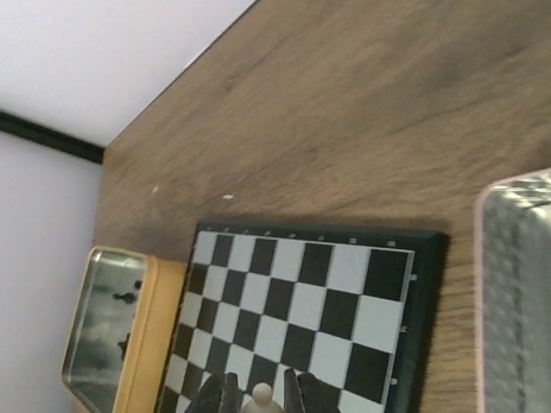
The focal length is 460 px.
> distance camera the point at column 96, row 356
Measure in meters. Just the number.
0.599
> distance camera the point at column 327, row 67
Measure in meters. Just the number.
0.429
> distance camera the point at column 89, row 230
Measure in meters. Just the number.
0.850
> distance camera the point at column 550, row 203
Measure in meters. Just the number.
0.247
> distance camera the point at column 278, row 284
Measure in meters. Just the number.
0.372
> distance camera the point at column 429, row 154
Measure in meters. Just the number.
0.321
